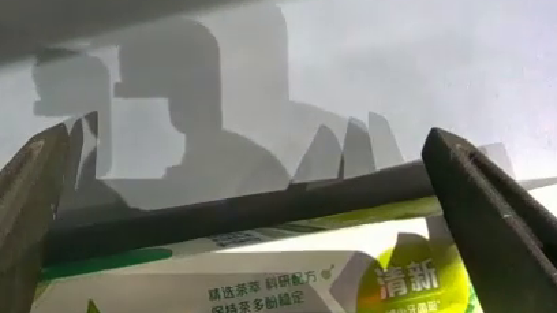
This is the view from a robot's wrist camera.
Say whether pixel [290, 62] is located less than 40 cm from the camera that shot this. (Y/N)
Y
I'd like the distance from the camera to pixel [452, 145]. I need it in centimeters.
12 cm
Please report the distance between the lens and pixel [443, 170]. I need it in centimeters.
13 cm
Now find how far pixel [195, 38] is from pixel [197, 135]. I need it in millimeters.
36 mm
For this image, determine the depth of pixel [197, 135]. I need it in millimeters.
159 mm
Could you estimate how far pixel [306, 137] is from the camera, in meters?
0.17 m
